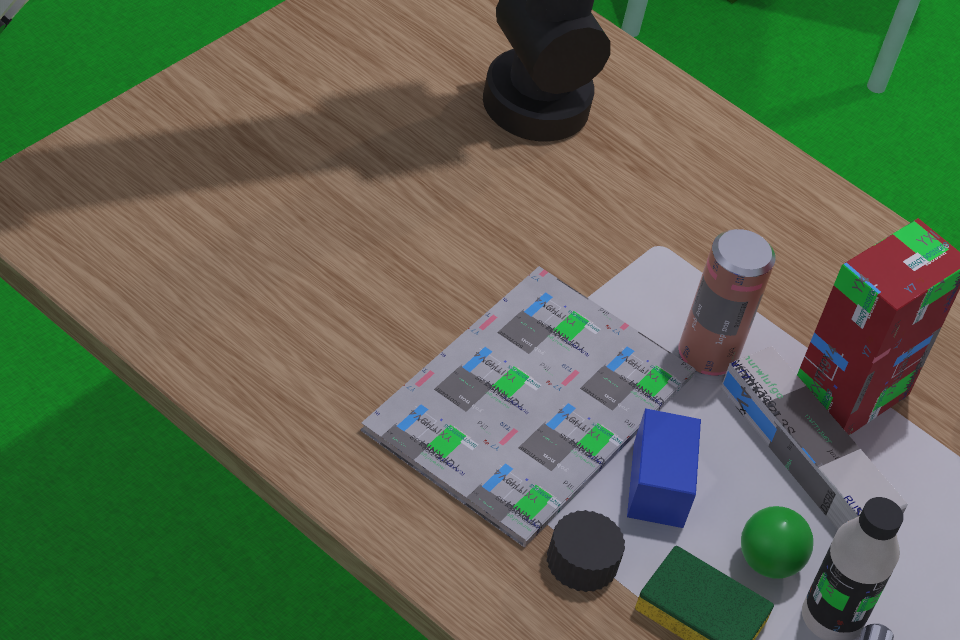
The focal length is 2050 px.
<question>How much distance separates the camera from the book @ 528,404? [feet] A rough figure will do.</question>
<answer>6</answer>
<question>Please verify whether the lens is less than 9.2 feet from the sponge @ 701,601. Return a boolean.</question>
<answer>true</answer>
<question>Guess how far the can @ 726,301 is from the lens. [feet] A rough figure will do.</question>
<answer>6</answer>
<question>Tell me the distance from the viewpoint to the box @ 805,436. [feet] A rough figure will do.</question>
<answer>6</answer>
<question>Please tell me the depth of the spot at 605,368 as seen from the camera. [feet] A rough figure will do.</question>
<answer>6</answer>
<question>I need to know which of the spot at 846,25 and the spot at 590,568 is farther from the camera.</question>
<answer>spot at 846,25</answer>
